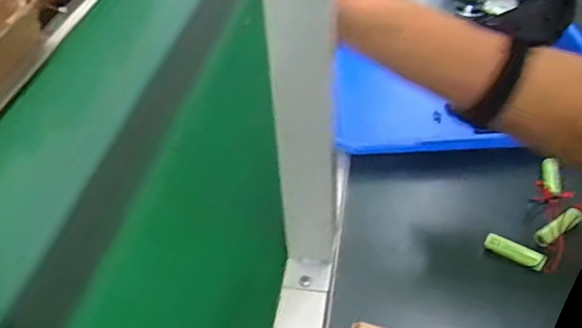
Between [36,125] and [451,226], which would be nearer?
[451,226]

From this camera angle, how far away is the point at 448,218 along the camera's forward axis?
0.60 metres

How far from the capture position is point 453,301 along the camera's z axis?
23.46 inches

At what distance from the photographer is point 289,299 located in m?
0.47

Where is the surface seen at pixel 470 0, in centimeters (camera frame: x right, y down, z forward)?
(27.5, -25.0, 83.5)

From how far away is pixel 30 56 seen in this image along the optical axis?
0.80m

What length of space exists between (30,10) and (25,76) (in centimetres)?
9.3

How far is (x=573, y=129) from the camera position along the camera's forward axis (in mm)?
447

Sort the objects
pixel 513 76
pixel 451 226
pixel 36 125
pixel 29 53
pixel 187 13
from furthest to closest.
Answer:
1. pixel 187 13
2. pixel 36 125
3. pixel 29 53
4. pixel 451 226
5. pixel 513 76

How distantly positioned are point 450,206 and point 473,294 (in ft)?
0.32

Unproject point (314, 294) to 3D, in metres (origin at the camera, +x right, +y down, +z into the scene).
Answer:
(0.020, 0.112, 0.470)

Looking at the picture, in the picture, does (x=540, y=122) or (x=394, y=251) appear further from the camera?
(x=394, y=251)

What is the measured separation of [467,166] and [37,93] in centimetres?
78.2

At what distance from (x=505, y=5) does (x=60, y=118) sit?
807 millimetres

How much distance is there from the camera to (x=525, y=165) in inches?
22.95

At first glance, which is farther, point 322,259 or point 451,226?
point 451,226

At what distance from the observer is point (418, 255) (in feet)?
1.99

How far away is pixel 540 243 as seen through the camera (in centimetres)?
49.6

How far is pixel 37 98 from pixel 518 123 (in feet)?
2.83

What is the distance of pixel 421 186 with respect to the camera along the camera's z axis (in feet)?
1.98

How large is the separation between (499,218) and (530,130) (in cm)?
17.0

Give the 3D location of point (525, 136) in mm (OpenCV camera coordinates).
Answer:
(196, -23, 456)

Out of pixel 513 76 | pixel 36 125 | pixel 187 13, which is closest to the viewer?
pixel 513 76
